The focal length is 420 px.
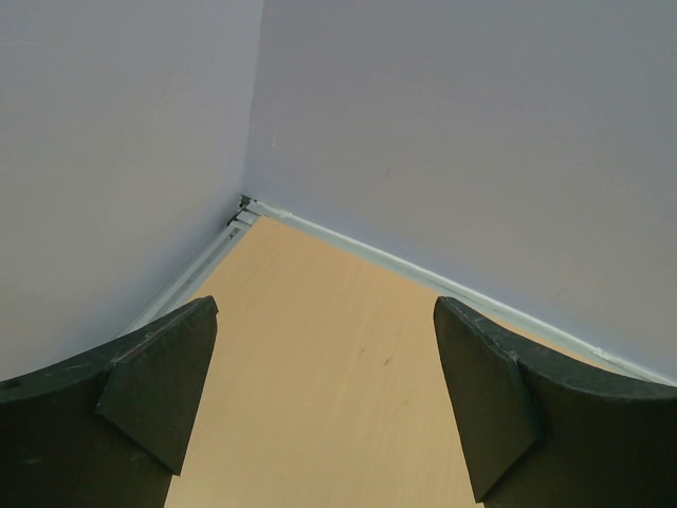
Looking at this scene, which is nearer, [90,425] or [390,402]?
[90,425]

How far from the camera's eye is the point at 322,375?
0.473m

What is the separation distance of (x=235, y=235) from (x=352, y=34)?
1.039 feet

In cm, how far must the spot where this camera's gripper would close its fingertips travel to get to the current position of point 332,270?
44.9

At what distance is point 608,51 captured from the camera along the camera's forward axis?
1.314 ft

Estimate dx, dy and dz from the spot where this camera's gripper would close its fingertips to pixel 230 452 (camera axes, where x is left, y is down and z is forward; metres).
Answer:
(0.099, 0.165, 0.238)

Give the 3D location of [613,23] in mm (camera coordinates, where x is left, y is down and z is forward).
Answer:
(-256, -223, 387)

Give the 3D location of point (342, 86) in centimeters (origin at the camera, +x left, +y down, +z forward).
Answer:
(-0.1, -21.6, 51.4)

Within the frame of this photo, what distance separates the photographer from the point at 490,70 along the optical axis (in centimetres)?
44.7

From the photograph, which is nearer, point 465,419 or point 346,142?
point 465,419

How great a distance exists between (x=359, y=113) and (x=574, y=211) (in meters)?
0.299

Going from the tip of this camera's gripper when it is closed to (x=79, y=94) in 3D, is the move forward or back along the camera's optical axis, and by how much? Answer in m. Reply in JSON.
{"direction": "forward", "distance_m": 0.141}

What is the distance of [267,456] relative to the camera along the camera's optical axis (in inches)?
15.54

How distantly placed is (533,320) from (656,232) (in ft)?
0.692

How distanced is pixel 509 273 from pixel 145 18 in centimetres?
53.8

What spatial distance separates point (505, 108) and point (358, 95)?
0.575ft

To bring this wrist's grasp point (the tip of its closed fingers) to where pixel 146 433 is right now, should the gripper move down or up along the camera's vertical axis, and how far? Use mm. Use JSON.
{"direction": "down", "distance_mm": 25}

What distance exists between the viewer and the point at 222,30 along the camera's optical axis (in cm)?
42.3

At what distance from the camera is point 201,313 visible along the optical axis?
0.448 ft

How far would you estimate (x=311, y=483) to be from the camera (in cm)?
38.9

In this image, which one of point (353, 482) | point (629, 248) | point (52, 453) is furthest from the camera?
point (629, 248)

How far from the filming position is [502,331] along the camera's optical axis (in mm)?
106

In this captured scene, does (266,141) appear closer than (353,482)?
No

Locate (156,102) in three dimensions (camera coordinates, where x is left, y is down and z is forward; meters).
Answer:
(0.168, -0.143, 0.373)

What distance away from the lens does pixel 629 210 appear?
0.493m

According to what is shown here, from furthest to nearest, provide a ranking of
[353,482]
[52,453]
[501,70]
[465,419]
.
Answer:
[501,70] → [353,482] → [465,419] → [52,453]

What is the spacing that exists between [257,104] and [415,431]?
1.523 feet
